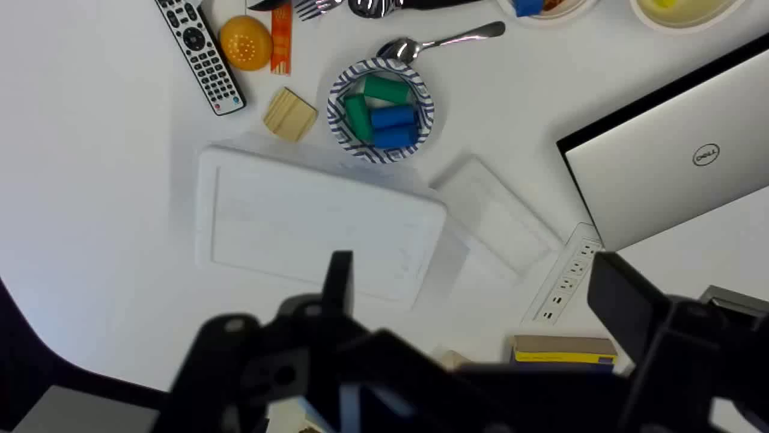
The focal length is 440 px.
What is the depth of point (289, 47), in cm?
60.8
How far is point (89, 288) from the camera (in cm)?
85.8
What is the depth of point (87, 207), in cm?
76.6
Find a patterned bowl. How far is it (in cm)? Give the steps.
Position in the image: (375, 65)
Opposite edges: (356, 63), (403, 159)
Apparent size = √((403 − 356)² + (159 − 63)²) = 107 px
Actual size ≈ 15.3 cm
Distance = focal length × actual size / apparent size = 440 × 15.3 / 107 = 62.9 cm
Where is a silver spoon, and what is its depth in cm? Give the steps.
Position in the image: (401, 50)
Opposite edges: (376, 55), (503, 34)
Apparent size = √((503 − 376)² + (55 − 34)²) = 129 px
Actual size ≈ 17.4 cm
Distance = focal length × actual size / apparent size = 440 × 17.4 / 129 = 59.3 cm
